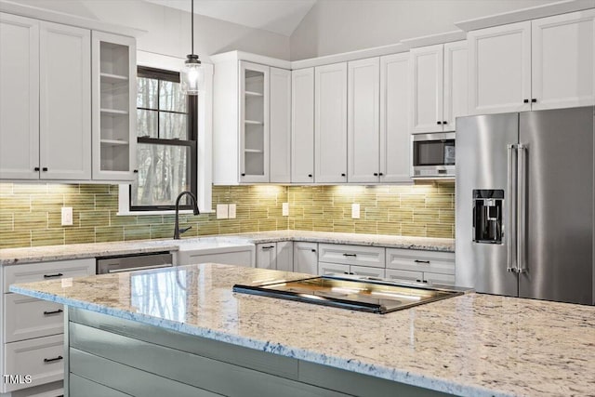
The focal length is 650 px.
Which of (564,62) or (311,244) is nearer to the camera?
(564,62)

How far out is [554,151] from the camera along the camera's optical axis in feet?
12.5

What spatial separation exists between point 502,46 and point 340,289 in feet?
8.38

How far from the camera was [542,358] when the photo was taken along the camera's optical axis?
1465mm

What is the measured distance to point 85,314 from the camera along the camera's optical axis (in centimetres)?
246

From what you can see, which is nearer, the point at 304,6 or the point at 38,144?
the point at 38,144

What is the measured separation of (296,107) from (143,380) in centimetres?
387

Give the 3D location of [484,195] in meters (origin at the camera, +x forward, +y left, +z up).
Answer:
(4.11, -1.19, 0.02)

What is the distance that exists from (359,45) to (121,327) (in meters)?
4.11

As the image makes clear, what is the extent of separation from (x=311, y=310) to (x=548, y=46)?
2876 millimetres

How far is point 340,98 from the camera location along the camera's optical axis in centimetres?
548

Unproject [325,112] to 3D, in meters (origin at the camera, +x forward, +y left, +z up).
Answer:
(5.58, -0.24, 0.74)

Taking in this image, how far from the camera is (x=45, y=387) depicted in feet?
13.0

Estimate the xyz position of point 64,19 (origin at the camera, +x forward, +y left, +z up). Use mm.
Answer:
(4184, 1503, 1152)

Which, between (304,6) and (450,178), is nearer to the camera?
(450,178)

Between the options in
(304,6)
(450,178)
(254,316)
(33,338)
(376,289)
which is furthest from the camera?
(304,6)

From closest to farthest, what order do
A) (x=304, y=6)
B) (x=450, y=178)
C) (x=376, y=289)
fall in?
(x=376, y=289) < (x=450, y=178) < (x=304, y=6)

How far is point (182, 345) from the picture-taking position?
2055mm

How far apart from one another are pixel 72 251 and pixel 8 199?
2.02 feet

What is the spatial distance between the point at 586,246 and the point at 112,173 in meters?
3.06

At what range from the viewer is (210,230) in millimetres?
5578

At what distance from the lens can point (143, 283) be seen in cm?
257

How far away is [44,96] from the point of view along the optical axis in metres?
4.15
